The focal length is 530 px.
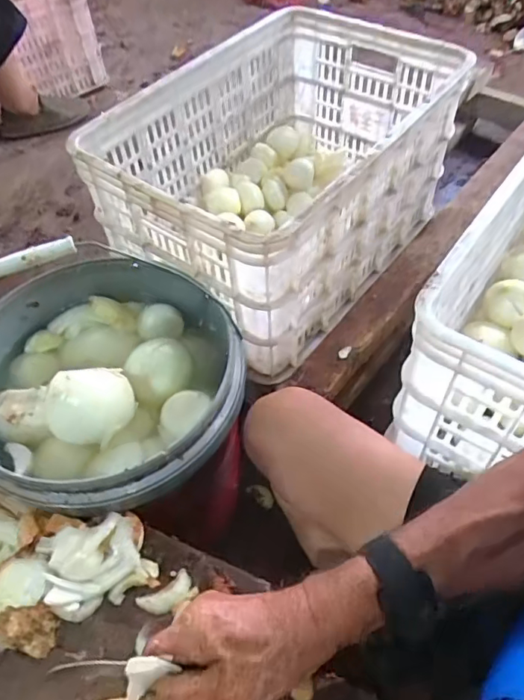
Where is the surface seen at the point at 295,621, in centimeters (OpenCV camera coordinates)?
(2.1, 17.1, 33.3)

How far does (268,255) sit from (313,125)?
51.6cm

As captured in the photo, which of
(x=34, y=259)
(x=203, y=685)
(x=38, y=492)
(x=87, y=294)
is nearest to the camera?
(x=203, y=685)

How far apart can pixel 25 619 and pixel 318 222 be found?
490 mm

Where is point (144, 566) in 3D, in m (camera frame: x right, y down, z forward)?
(-0.108, 0.200, 0.489)

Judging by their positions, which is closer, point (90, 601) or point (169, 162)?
point (90, 601)

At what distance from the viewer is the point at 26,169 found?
4.287ft

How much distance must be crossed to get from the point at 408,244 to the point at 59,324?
59.1 centimetres

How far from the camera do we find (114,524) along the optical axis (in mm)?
500

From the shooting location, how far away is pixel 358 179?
64.1 cm

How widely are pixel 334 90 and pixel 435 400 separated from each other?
2.071 ft

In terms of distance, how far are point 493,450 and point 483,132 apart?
1125 millimetres

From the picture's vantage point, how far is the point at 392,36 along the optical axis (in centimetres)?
80.7

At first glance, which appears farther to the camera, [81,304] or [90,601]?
[81,304]

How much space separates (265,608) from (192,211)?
40.4 cm

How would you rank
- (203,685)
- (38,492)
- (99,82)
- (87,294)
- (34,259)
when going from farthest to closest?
(99,82)
(87,294)
(38,492)
(34,259)
(203,685)

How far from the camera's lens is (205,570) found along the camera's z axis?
0.49m

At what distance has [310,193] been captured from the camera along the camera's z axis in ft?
3.07

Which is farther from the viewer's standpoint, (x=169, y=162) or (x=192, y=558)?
(x=169, y=162)

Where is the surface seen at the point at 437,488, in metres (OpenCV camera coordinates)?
(0.172, 0.136, 0.521)

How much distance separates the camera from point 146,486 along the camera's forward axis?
0.51 m

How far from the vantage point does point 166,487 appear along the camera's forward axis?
528 mm

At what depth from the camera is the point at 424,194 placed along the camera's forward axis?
89.1cm
